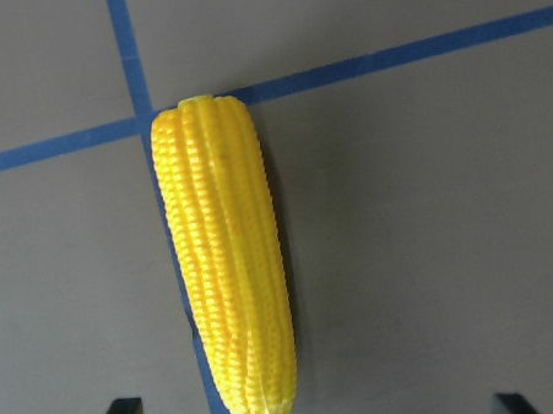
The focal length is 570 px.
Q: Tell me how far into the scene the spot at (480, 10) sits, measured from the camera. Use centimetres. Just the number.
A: 29.2
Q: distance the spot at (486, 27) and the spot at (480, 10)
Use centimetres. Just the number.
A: 0.9
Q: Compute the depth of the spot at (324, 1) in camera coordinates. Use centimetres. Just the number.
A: 29.4
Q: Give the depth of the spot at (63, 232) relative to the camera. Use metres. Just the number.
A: 0.309
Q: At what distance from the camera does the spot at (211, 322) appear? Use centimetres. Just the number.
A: 27.1
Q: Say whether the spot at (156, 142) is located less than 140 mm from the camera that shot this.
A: no
